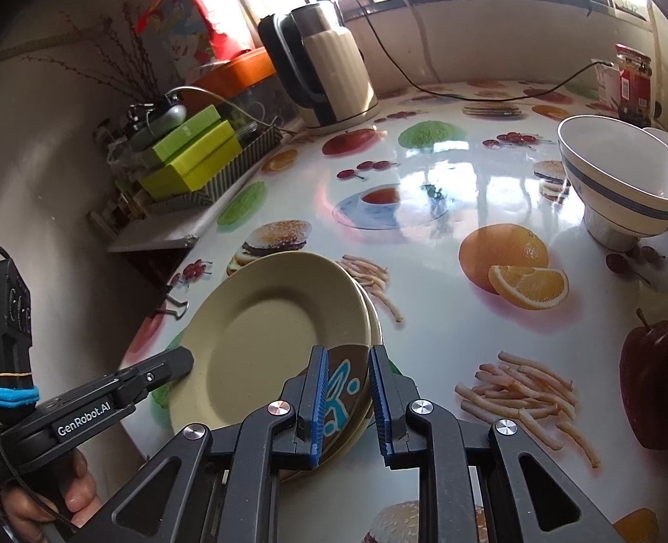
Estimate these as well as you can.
The camera sees the cream kettle near (331, 65) at a depth of 35 centimeters.
For the plates near (272, 332) versus pixel (345, 439), the deeper object is the plates near (272, 332).
From the look of it, pixel (283, 61) is 30 centimeters from the camera.
From the look of it, pixel (453, 431) is 6 centimeters from the camera.
